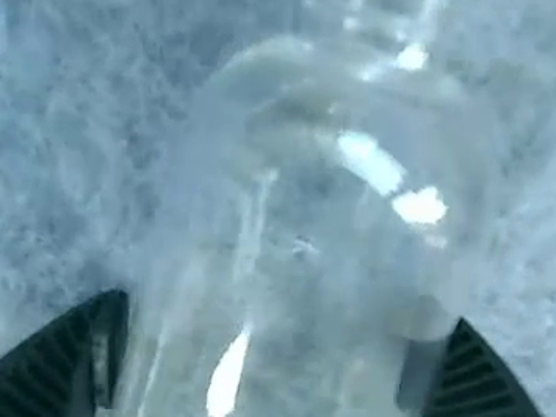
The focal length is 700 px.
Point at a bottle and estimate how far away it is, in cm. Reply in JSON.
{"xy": [309, 276], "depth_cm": 10.9}
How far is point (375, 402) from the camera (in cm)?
11.2
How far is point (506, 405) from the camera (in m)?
0.095
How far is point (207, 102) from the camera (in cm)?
10.6
